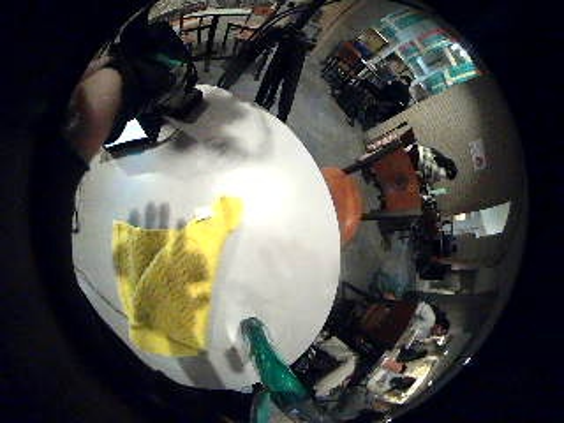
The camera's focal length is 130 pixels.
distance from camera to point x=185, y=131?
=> 0.194 m
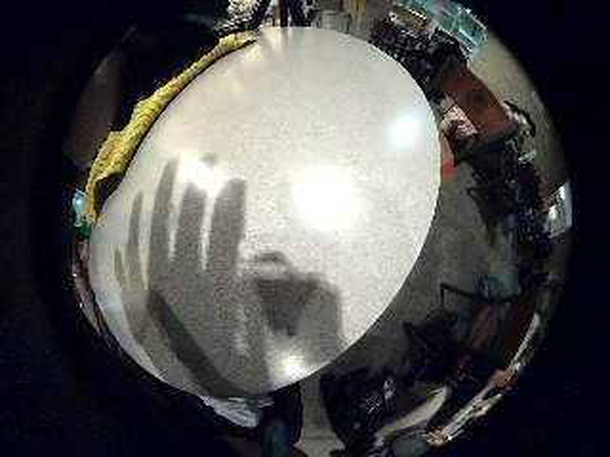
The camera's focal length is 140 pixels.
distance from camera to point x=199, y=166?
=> 0.067 m
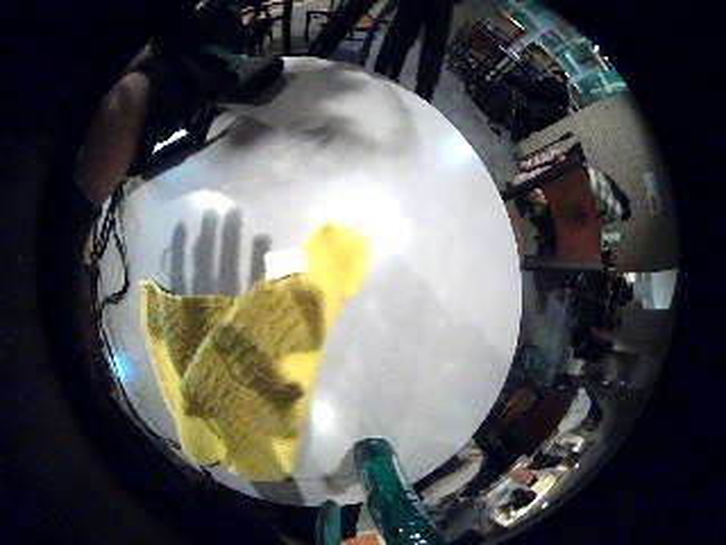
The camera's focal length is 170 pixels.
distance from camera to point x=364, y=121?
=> 0.146 m
